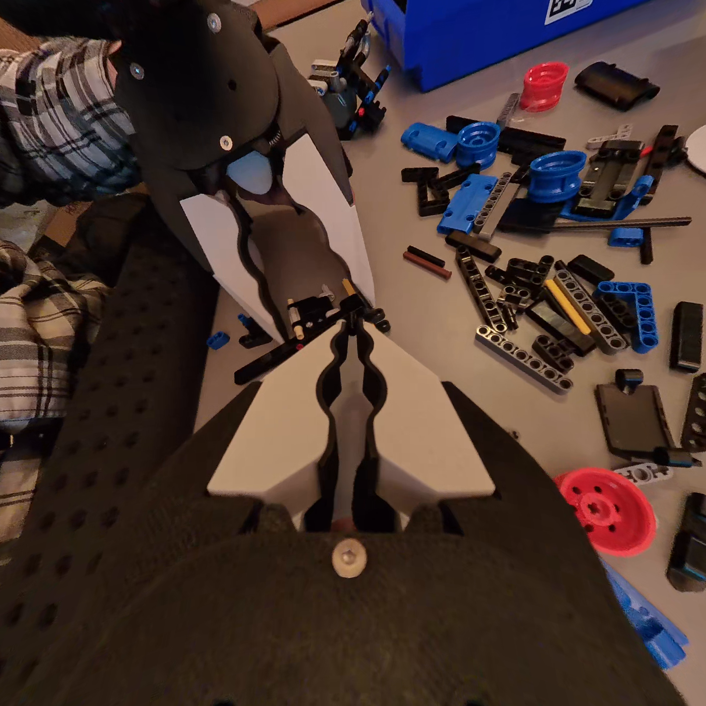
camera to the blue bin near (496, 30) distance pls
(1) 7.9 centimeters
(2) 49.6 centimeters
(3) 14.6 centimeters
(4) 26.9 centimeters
4
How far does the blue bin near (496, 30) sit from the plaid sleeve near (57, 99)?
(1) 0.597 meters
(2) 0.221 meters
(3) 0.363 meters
3
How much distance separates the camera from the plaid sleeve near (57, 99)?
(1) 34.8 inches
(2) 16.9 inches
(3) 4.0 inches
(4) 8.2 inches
4
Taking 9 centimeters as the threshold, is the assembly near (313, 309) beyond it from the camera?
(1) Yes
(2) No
1
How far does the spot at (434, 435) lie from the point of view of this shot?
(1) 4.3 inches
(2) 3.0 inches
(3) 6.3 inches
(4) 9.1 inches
2
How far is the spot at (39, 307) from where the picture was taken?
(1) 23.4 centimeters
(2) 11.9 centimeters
1
